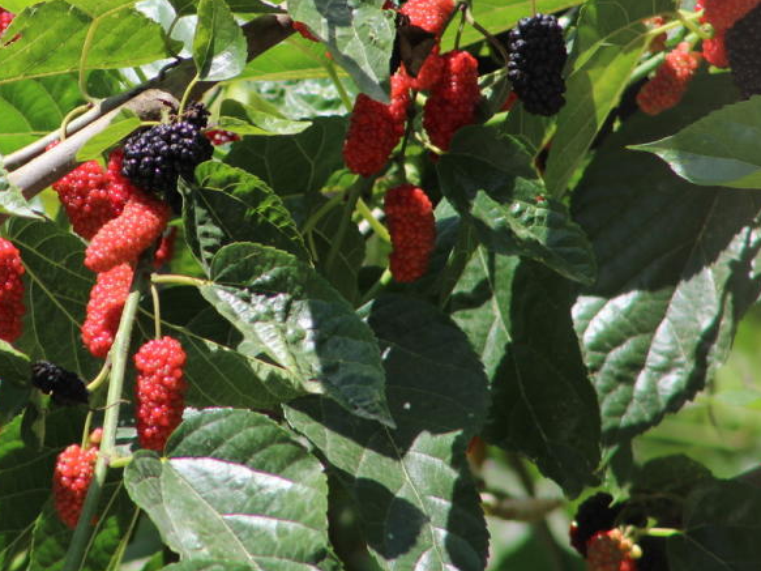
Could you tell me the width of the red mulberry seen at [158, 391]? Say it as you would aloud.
One centimetre
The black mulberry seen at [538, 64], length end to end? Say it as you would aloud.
Two centimetres
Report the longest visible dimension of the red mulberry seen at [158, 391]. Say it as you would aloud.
Two centimetres
